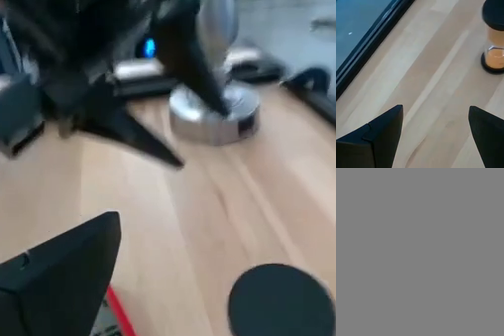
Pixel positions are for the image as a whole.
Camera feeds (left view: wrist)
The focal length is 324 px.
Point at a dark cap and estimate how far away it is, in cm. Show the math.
Pixel: (280, 306)
Edge pixels: (228, 307), (334, 307)
Size in the image = 334 − 228 = 106 px
Physical size ≈ 4.5 cm
Depth = focal length × physical size ÷ size in the image = 324 × 4.5 ÷ 106 = 13.8 cm
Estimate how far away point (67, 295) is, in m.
0.075
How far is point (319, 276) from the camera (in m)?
0.260
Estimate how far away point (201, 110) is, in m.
0.422
